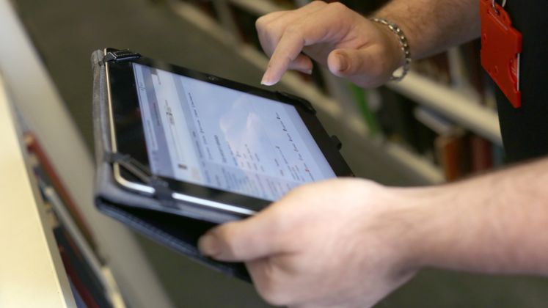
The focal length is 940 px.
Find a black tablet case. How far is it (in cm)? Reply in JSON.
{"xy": [142, 204], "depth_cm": 75.2}
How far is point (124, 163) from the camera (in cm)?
76.3
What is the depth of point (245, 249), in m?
0.771
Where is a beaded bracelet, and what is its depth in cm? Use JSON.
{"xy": [402, 43], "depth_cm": 112.4}
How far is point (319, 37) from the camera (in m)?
1.040
